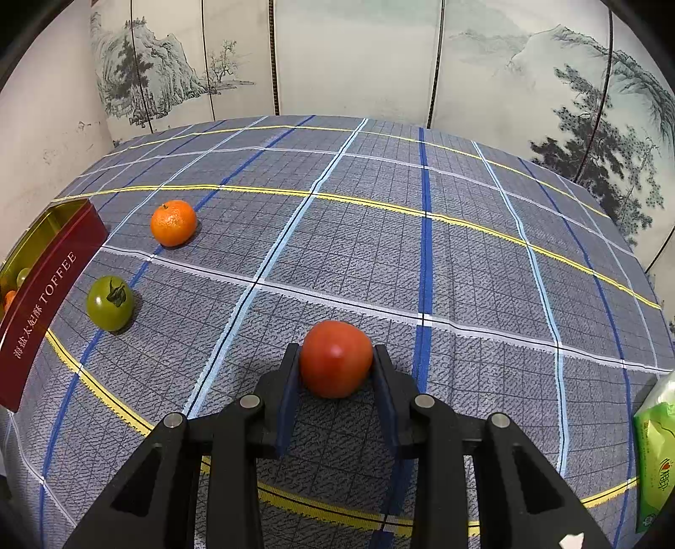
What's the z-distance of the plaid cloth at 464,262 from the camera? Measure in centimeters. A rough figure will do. 17
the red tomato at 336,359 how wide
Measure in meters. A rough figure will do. 0.03
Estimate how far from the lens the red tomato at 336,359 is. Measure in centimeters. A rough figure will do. 10
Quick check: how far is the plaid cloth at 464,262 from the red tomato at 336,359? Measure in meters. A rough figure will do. 0.13
